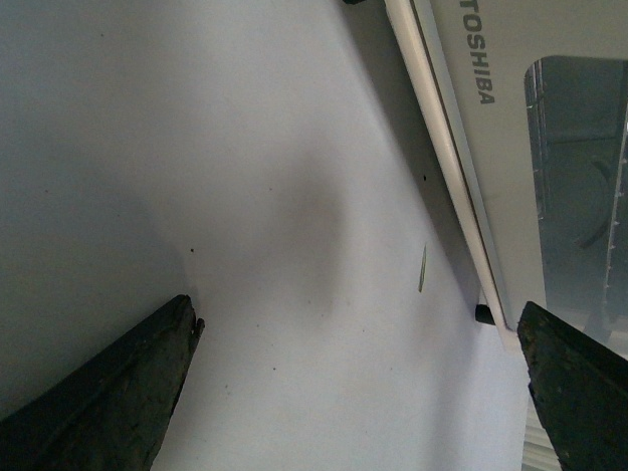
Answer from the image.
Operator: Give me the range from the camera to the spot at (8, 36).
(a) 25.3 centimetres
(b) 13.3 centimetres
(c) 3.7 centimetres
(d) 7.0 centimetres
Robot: (d)
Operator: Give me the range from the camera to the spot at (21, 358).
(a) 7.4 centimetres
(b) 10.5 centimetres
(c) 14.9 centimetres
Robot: (a)
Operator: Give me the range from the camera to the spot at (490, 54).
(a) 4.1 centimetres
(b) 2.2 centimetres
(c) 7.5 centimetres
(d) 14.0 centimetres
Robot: (d)
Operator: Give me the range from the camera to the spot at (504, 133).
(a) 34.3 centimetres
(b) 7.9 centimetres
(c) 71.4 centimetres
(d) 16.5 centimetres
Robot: (d)
